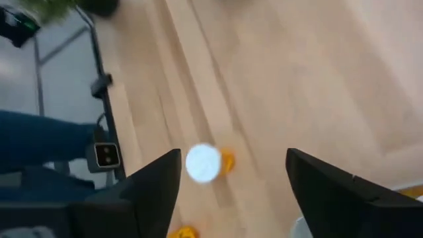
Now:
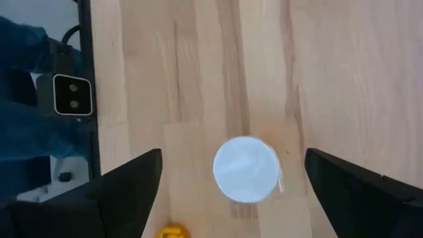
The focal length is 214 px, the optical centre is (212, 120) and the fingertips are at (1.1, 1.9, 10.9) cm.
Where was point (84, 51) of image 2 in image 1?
[110, 128]
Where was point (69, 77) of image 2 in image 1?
[102, 144]
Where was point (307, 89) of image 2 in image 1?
[243, 112]
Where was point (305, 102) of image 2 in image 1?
[243, 121]
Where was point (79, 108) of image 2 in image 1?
[111, 161]
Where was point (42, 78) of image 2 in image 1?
[88, 148]
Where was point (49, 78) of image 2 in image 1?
[92, 147]
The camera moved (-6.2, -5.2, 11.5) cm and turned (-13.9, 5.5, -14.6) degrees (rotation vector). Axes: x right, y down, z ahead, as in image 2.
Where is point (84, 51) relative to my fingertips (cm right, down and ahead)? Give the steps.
Match in image 1: (110, 128)
Lens distortion: small
With the camera's turn undone = (110, 128) rotated by (13.9, -5.5, 14.6) degrees = (88, 43)
Disparity in y = 43 - 51 = -8 px, too small to triangulate
Estimated depth ≈ 26.7 cm
Right of the camera ≈ -16.2 cm
Down from the camera ≈ -8.6 cm
From the fingertips = (right, down, depth) - fingertips = (-16.2, -8.6, 26.7) - (1.1, 1.9, 10.9) = (-17.3, -10.5, 15.8) cm
Would the fingertips close on that exact spot? no
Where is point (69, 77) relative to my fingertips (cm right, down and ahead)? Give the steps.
Match in image 1: (102, 144)
Lens distortion: small
With the camera's turn undone = (102, 144) rotated by (13.9, -5.5, 14.6) degrees = (76, 59)
Disparity in y = 59 - 77 = -18 px
Pixels from centre = 59 - 120 = -61 px
Depth = (focal length × move down - pixels from centre × move ahead) / disparity = (214 × (-5.2) - (-61) × 11.5) / (-18) = (-1112.8 - (-701.5)) / (-18) = -411.3 / (-18) = 22.9 cm
Right of the camera ≈ -15.5 cm
Down from the camera ≈ -4.6 cm
From the fingertips = (right, down, depth) - fingertips = (-15.5, -4.6, 22.9) - (1.1, 1.9, 10.9) = (-16.6, -6.5, 12.0) cm
Would the fingertips close on that exact spot? no
